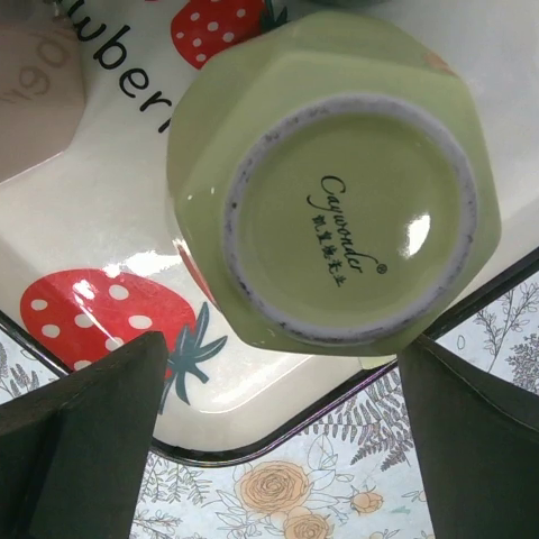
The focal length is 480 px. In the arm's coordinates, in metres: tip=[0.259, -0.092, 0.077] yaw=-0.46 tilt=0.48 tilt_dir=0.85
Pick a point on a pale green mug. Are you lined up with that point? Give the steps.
Pale green mug: at (332, 195)
Spot straight below the gripper: (266, 256)
Offset right in the image ≈ 0.006 m
Offset up in the image ≈ 0.052 m
Image right, in the arm's axes = (cos(yaw), sin(yaw)) = (cos(-0.46), sin(-0.46)) = (0.896, -0.444)
Image up, in the arm's axes = (-sin(yaw), cos(yaw)) = (0.444, 0.896)
Move = offset right × image right + offset up × image up = 0.006 × (0.896, -0.444) + 0.052 × (0.444, 0.896) = (0.028, 0.044) m
Target = tip + move = (0.259, -0.092) + (0.028, 0.044) = (0.287, -0.048) m
Length of the move = √(0.028² + 0.044²) = 0.052 m
Lined up (within 0.02 m)? 0.052 ≥ 0.02, so no
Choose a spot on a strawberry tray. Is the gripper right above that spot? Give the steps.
Strawberry tray: at (52, 249)
Spot straight below the gripper: (266, 256)
Offset right in the image ≈ -0.087 m
Offset up in the image ≈ 0.007 m
Image right, in the arm's axes = (cos(yaw), sin(yaw)) = (cos(-0.46), sin(-0.46)) = (0.896, -0.444)
Image up, in the arm's axes = (-sin(yaw), cos(yaw)) = (0.444, 0.896)
Move = offset right × image right + offset up × image up = -0.087 × (0.896, -0.444) + 0.007 × (0.444, 0.896) = (-0.075, 0.045) m
Target = tip + move = (0.259, -0.092) + (-0.075, 0.045) = (0.184, -0.047) m
Length of the move = √((-0.075)² + 0.045²) = 0.087 m
Lined up (within 0.02 m)? 0.087 ≥ 0.02, so no
